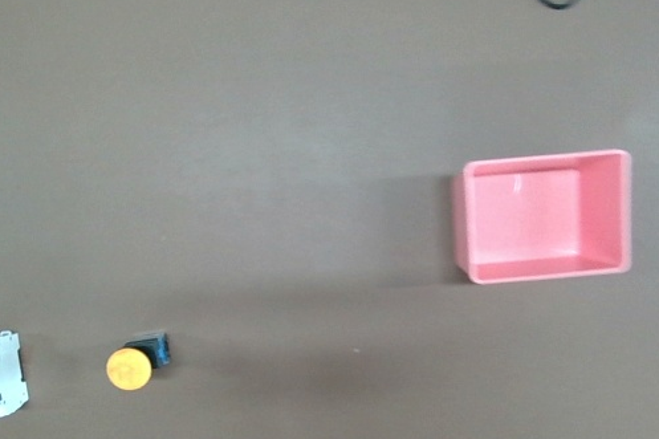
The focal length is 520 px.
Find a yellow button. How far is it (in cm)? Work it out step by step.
Pixel: (129, 368)
Endpoints: (106, 368), (151, 368)
Apparent size = 151 - 106 = 45 px
Real size ~ 4.1 cm
Distance from the camera = focal length * real size / apparent size = 520 * 4.1 / 45 = 47.4 cm
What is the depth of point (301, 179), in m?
0.518
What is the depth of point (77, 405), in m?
0.549
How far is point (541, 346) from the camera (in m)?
0.543
